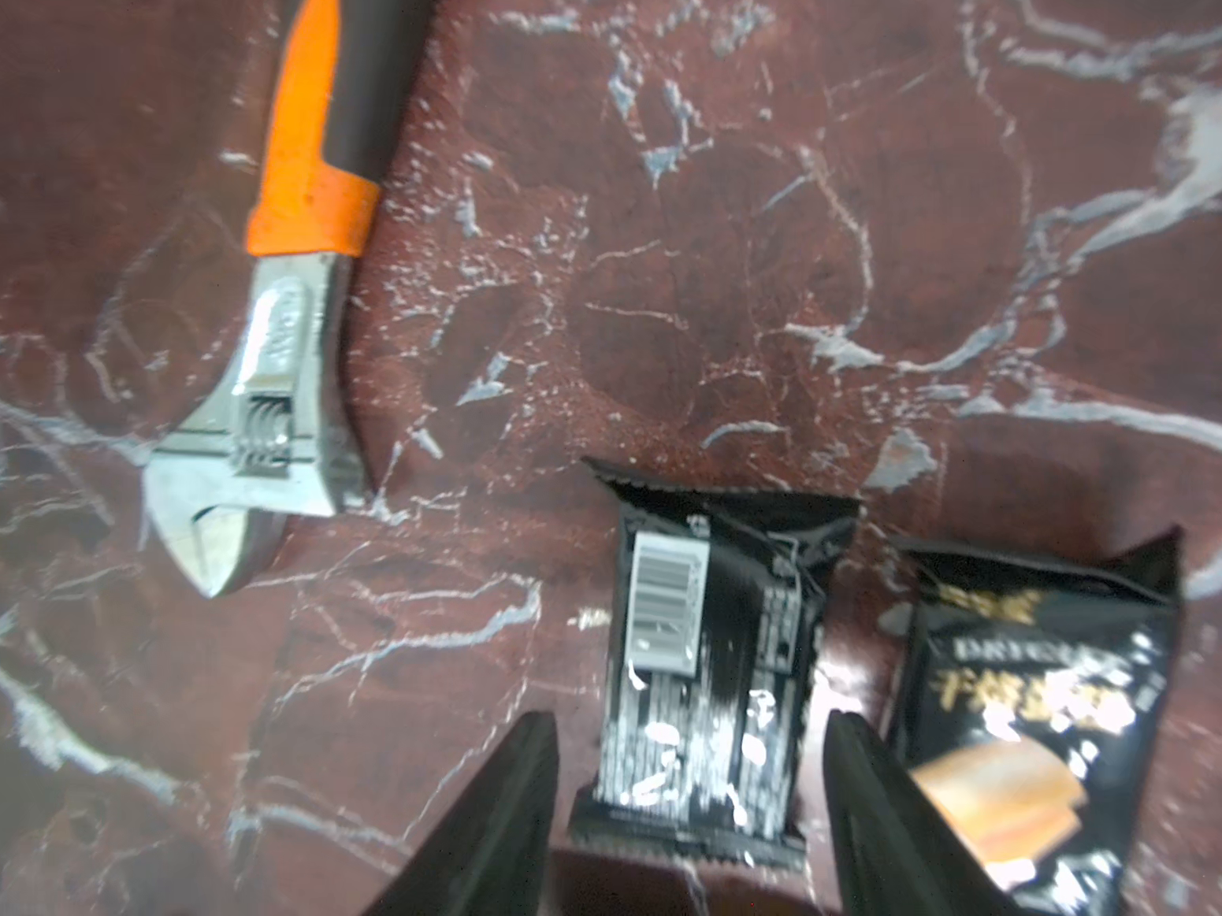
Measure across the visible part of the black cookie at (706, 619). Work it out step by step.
True span ≈ 7.9 cm
Opposite edges: (673, 856), (725, 489)
Apparent span = √((725 − 673)² + (856 − 489)²) = 371 px
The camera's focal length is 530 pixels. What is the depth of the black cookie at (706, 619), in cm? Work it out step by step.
Distance = focal length × true span ÷ apparent span = 530 × 7.9 ÷ 371 = 11.3 cm
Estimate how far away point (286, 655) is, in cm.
15.0
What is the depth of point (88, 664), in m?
0.168
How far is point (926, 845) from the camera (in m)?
0.064
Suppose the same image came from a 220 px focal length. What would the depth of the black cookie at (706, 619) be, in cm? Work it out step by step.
Distance = focal length × true span ÷ apparent span = 220 × 7.9 ÷ 371 = 4.7 cm
